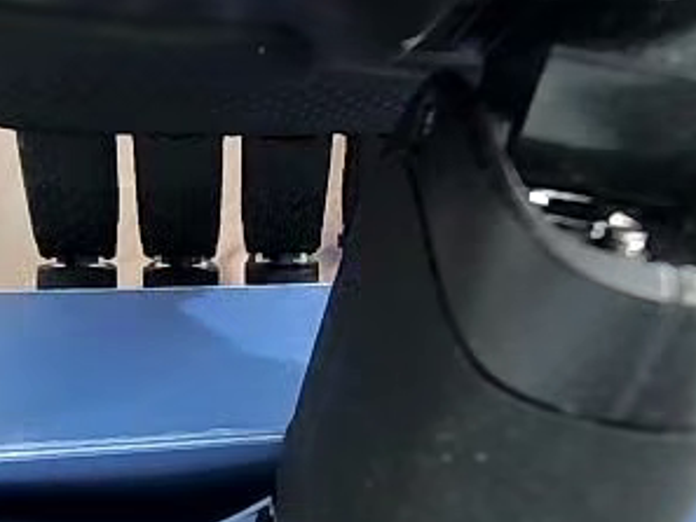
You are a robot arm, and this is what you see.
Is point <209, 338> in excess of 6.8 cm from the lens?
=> yep
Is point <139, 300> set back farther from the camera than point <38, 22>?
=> yep
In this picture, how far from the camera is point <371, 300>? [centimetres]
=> 7.5 cm
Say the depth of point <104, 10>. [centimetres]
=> 5.8 cm
